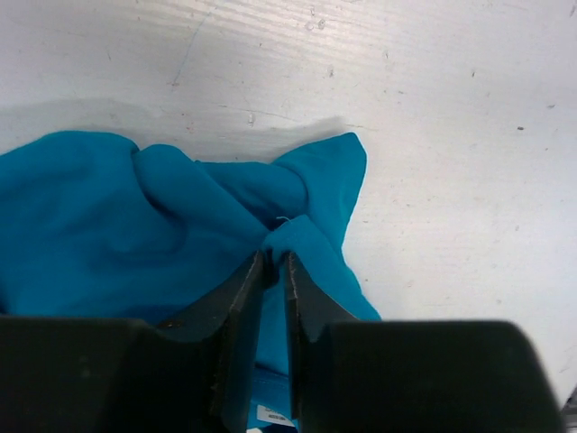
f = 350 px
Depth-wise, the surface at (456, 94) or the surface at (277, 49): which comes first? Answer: surface at (277, 49)
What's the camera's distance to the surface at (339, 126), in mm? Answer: 190
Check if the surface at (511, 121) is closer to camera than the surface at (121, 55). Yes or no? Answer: No.
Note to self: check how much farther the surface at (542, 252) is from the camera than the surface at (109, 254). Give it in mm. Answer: 114
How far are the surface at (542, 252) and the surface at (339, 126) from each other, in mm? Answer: 194
